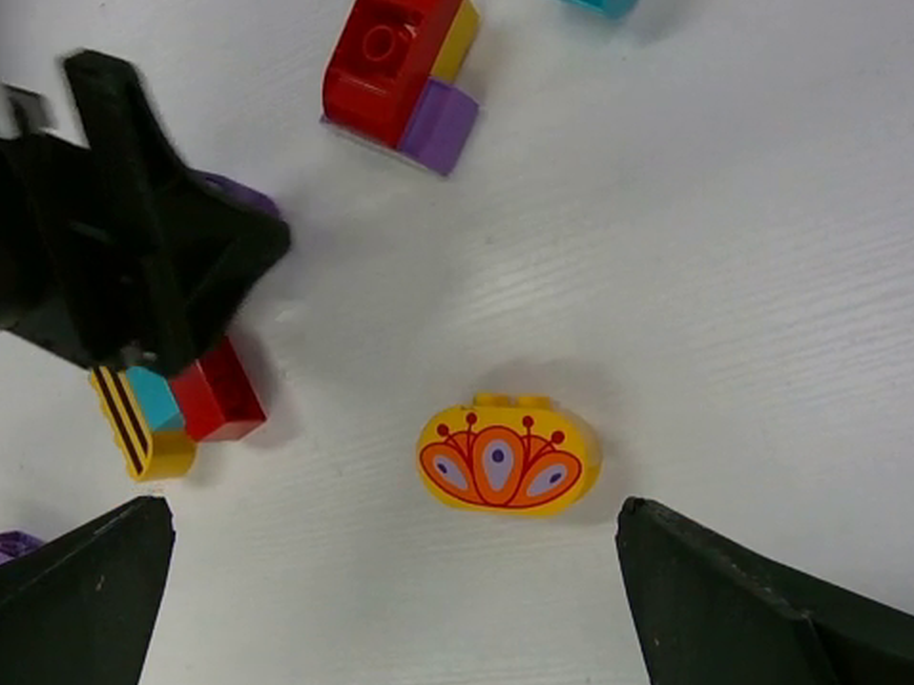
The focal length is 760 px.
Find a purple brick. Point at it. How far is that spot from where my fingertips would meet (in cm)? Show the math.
Where the fingertips would meet: pixel (390, 514), depth ≈ 14.9 cm
Purple brick: pixel (445, 115), depth ≈ 28.8 cm
Ahead = object depth - fingertip depth = 28.8 - 14.9 = 13.9 cm
Right of the fingertips ≈ 2.1 cm
Down from the fingertips ≈ -13.4 cm
Straight-line distance = √(ahead² + right² + down²) = √(13.9² + 2.1² + (-13.4)²) = 19.4 cm
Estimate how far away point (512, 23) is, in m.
0.296
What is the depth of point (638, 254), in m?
0.278
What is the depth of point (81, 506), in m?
0.388
